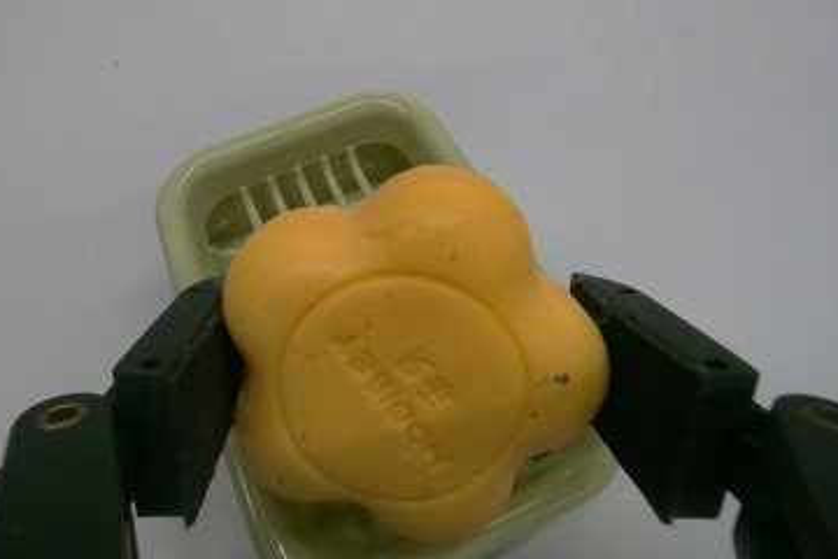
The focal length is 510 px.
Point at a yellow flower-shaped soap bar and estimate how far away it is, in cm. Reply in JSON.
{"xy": [422, 348], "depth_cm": 7.1}
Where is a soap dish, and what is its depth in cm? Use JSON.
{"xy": [320, 159], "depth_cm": 15.6}
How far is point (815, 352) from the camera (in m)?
0.143
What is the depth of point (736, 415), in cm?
6.7
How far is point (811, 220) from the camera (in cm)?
16.1
